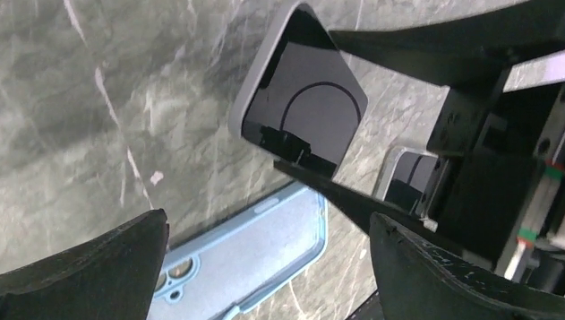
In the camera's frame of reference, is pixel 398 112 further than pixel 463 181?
Yes

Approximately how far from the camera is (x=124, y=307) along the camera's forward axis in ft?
0.358

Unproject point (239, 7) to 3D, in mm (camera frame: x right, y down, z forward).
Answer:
(-23, -81, 208)

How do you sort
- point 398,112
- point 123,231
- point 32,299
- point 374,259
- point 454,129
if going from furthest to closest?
point 398,112
point 454,129
point 374,259
point 123,231
point 32,299

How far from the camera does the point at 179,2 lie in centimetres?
18.6

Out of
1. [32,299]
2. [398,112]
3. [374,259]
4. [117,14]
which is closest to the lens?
[32,299]

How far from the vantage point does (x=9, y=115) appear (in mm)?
154

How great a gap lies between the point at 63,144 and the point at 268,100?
9.5 cm

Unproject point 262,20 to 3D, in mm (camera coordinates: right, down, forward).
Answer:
(-11, -78, 220)

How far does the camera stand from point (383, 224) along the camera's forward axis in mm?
127

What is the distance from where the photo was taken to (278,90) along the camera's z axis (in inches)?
7.63

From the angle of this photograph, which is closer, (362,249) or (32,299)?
(32,299)

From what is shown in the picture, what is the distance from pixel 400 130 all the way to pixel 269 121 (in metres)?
0.195

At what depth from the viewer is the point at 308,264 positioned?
0.321m

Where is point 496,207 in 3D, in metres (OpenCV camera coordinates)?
(0.081, 0.018, 0.144)

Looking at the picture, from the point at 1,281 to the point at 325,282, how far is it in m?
0.304

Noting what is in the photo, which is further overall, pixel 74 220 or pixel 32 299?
pixel 74 220

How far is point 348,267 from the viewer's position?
0.373 m

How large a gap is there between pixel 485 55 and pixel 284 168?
0.109 metres

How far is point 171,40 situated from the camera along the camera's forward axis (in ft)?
0.621

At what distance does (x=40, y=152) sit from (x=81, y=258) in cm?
9.6

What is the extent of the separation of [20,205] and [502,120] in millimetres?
219

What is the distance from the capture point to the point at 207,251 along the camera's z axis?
9.41 inches
